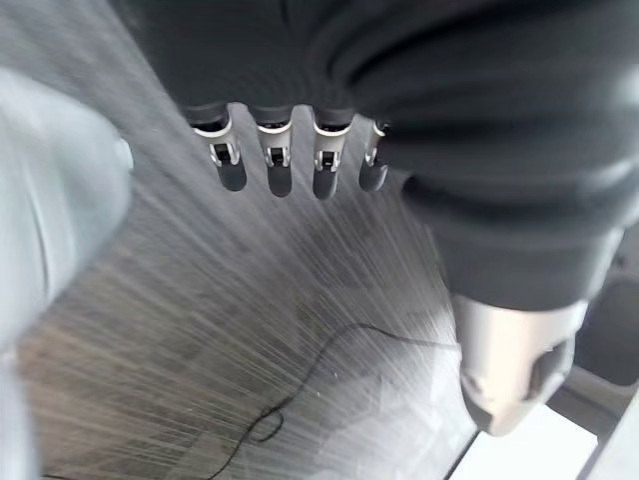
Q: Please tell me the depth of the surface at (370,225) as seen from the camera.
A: 1014 millimeters
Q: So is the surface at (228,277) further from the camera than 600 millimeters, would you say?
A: Yes
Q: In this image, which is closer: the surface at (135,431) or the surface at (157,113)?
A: The surface at (157,113)
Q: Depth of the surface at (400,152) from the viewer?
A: 62 millimeters
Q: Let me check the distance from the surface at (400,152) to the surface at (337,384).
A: 1265 millimeters
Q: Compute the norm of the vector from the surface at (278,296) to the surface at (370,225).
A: 377 millimeters
